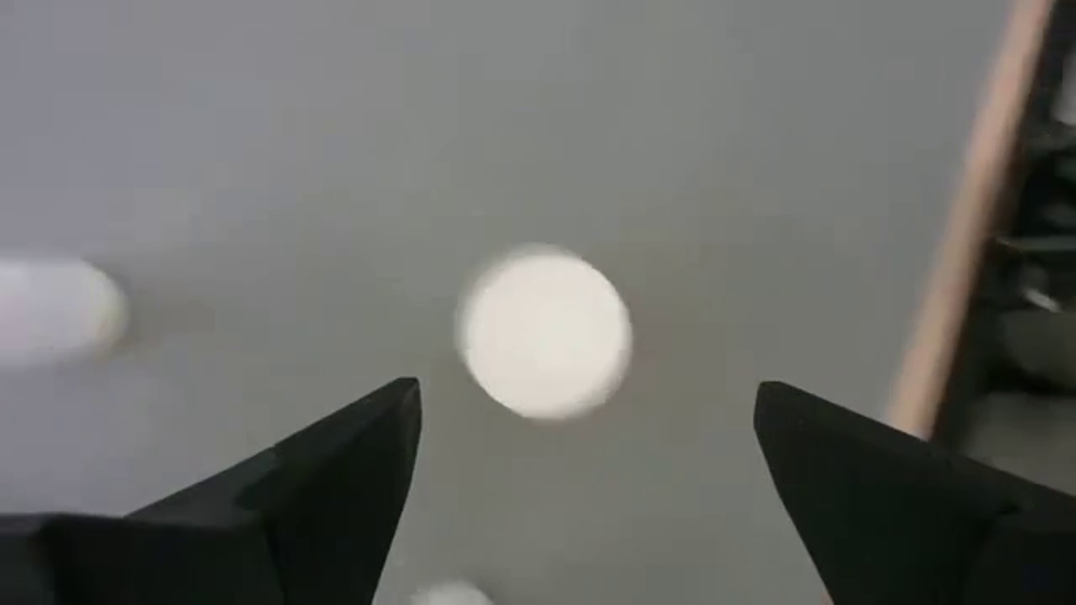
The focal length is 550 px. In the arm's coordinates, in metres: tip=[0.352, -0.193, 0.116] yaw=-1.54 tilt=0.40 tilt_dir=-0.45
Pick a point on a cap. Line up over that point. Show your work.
Cap: pixel (545, 330)
Going straight down, the gripper lands at: (552, 378)
Offset right in the picture ≈ -0.002 m
Offset up in the picture ≈ 0.013 m
Picture right, in the arm's axes = (cos(yaw), sin(yaw)) = (cos(-1.54), sin(-1.54)) = (0.031, -1.000)
Picture up, in the arm's axes = (-sin(yaw), cos(yaw)) = (1.000, 0.031)
Move = offset right * picture right + offset up * picture up = -0.002 * (0.031, -1.000) + 0.013 * (1.000, 0.031) = (0.013, 0.002) m
New position = tip + move = (0.352, -0.193) + (0.013, 0.002) = (0.365, -0.191) m
Length of the move = sqrt(0.013^2 + 0.002^2) = 0.013 m
Lined up before moving (within 0.02 m)? 0.013 < 0.02, so yes
